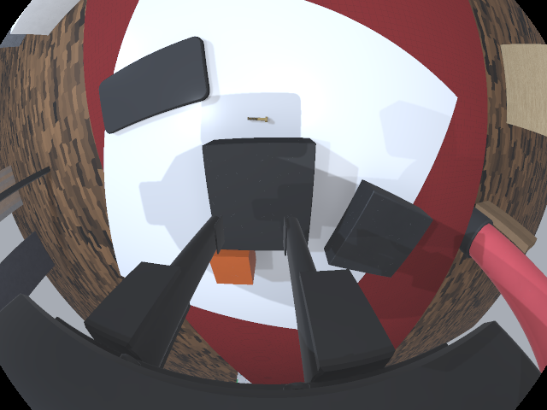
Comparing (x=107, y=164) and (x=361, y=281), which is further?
(x=361, y=281)

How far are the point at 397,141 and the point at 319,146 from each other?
92 millimetres

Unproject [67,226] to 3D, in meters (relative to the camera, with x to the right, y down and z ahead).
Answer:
(-1.880, 0.199, 1.089)

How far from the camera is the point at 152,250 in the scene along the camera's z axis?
0.846 ft

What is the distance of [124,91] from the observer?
15.0 cm

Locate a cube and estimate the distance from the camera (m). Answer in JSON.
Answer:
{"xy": [234, 266], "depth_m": 0.204}

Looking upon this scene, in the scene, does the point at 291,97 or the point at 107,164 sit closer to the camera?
the point at 291,97

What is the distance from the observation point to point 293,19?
12.9 cm

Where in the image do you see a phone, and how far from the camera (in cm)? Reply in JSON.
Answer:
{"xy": [155, 84], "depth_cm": 15.0}

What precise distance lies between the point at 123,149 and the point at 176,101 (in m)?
0.100

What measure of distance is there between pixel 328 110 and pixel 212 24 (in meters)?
0.150

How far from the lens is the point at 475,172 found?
18.9 centimetres

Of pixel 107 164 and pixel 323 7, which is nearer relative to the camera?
pixel 323 7

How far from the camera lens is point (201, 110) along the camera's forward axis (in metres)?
0.173

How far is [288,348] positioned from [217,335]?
0.178 metres

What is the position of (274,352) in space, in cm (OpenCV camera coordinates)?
(0.3, 38.2, 41.2)

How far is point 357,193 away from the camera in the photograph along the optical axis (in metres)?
0.203

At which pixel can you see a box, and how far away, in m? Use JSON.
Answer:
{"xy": [260, 188], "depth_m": 0.171}

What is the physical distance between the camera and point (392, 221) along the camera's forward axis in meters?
0.189

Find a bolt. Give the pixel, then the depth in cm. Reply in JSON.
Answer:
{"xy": [257, 119], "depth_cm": 17.5}

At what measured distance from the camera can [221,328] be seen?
1.166 feet
